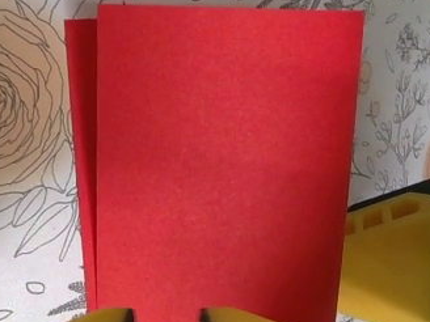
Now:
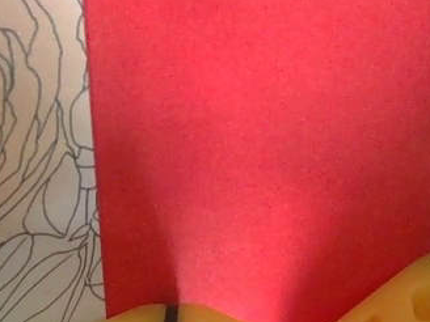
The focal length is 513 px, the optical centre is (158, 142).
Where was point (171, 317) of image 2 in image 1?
on the gripper
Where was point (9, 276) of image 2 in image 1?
[32, 212]
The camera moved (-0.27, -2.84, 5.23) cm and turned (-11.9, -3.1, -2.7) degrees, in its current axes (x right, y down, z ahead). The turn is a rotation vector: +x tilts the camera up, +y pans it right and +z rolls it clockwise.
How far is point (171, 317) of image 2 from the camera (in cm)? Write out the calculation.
Match in image 1: it moves with the camera, so can't triangulate
Estimated depth ~ 8.4 cm
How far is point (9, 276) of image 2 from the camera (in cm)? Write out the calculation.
Match in image 1: (32, 212)
Lens distortion: small
Without the rotation = (32, 212) rotated by (11.9, 3.1, 2.7) degrees = (61, 100)
Shift in y = 100 - 276 = -176 px
Pixels from centre = 100 - 142 = -42 px
Depth = (focal length * move down - pixels from centre * move ahead) / shift = (513 * (-2.84) - (-42) * 5.23) / (-176) = (-1456.92 - (-219.66)) / (-176) = -1237.26 / (-176) = 7.0 cm
